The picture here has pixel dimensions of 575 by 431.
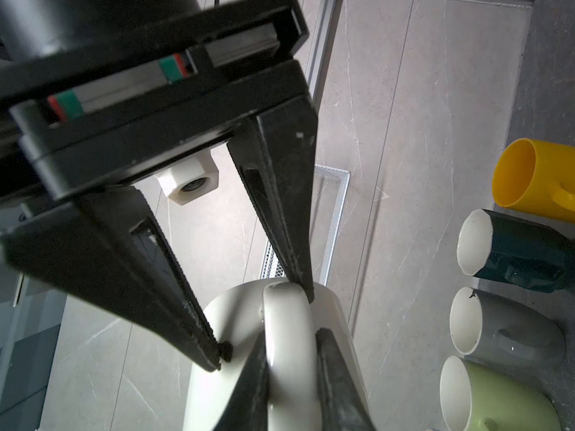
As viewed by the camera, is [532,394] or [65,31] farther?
[532,394]

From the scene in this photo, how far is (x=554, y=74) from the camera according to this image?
404 millimetres

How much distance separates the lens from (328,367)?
7.3 centimetres

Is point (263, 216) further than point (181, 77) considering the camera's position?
Yes

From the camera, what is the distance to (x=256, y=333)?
112mm

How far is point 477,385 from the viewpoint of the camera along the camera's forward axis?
0.321 meters

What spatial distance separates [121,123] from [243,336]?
0.086 metres

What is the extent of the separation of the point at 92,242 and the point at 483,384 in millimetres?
418

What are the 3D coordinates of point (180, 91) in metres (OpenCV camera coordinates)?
(-0.027, -0.030, 0.067)

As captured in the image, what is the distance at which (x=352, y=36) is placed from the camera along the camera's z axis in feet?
1.967

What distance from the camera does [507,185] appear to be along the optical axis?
343mm

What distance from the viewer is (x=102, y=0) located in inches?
2.56

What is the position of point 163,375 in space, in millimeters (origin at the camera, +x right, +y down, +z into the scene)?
(-298, 357, 684)

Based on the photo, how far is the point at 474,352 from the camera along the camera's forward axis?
32.8cm

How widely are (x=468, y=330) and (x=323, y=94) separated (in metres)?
0.509

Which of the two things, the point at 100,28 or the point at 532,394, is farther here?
the point at 532,394

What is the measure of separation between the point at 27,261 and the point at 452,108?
0.689m
